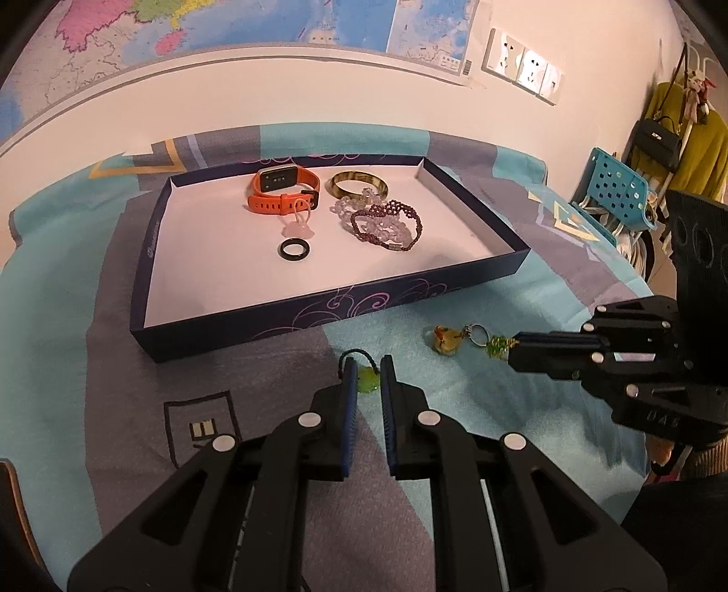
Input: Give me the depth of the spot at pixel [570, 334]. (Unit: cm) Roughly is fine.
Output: It's 12 cm away.
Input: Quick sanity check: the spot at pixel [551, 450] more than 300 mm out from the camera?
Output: no
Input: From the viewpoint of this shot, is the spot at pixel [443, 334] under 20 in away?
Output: yes
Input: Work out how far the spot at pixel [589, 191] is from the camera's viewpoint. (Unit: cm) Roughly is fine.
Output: Approximately 65 cm.
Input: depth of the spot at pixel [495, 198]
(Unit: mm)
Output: 345 mm or so.
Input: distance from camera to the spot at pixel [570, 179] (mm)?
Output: 640 mm, roughly.
